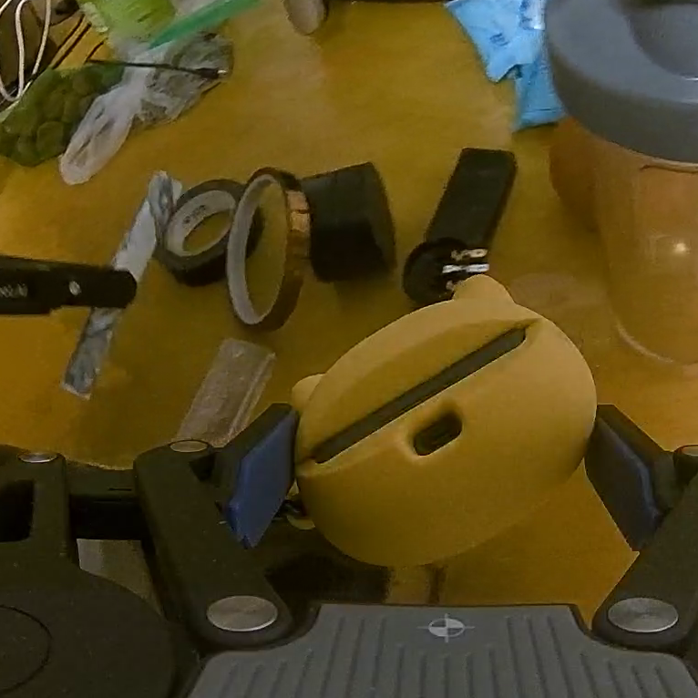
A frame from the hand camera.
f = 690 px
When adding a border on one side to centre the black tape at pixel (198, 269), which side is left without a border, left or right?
right
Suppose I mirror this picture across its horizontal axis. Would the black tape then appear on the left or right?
left
